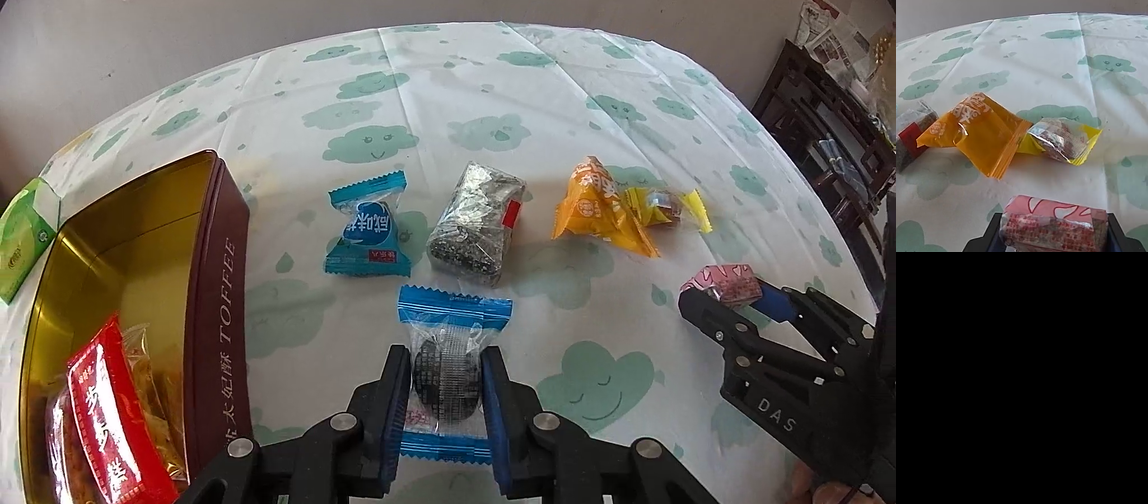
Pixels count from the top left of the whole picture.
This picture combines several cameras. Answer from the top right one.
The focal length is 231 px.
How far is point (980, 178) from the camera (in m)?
0.156
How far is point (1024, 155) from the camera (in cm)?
16.6
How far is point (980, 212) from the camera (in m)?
0.138
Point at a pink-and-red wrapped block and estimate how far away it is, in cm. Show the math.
Position in the image: (1053, 231)
Edges: (1001, 221), (1106, 239)
Apparent size = √((1106 - 1001)² + (239 - 221)²) = 107 px
Actual size ≈ 4.8 cm
Depth = focal length · actual size / apparent size = 231 · 4.8 / 107 = 10.4 cm
